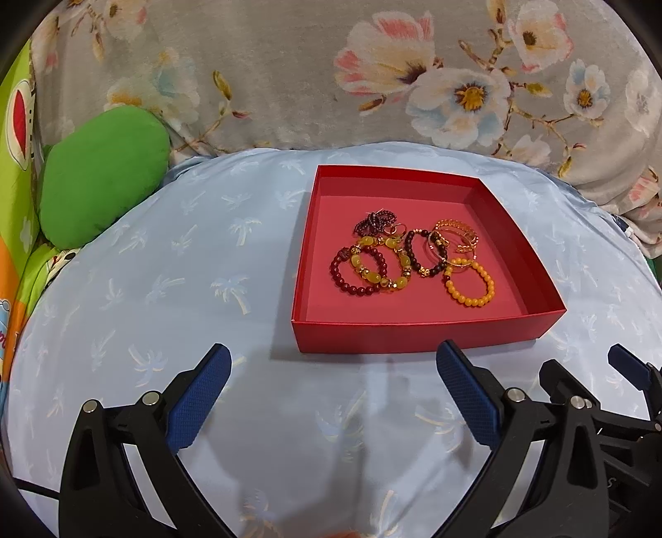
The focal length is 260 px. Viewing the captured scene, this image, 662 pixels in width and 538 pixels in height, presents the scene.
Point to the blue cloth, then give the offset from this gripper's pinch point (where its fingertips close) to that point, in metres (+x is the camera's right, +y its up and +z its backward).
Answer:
[186,257], offset (-0.170, 0.048, -0.135)

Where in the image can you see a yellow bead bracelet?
(389,265)

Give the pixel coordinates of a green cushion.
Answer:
(99,186)

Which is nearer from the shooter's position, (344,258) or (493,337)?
(493,337)

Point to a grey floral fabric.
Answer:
(290,83)

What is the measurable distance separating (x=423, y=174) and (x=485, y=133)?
0.881 ft

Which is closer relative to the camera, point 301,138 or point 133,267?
point 133,267

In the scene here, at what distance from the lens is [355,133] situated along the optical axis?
1.502ft

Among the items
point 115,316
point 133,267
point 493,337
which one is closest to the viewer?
point 493,337

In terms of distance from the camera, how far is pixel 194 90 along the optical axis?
355mm

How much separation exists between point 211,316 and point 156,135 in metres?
0.450

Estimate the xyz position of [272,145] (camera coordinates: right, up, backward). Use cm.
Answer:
(-12.3, 25.8, -47.8)

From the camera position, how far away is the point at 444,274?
24.6cm

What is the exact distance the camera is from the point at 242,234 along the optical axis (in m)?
0.288

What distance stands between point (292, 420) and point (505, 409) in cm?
14.6

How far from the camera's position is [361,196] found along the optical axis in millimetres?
348

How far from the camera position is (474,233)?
28.4 cm

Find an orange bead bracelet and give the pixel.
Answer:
(472, 284)

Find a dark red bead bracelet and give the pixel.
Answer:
[352, 273]

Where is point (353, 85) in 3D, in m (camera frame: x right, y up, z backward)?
(0.039, 0.326, -0.369)

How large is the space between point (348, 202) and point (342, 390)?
0.802 ft

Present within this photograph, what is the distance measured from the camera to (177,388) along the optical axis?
0.214 feet

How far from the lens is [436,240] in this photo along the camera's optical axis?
0.278m
